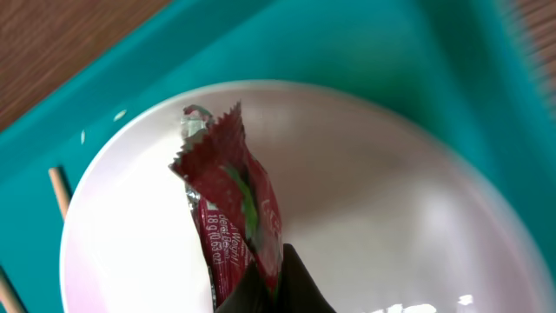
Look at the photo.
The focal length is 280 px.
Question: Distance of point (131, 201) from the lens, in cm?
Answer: 13

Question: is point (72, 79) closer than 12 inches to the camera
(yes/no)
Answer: yes

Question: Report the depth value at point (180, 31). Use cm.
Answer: 11

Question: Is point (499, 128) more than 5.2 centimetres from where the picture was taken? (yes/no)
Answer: yes

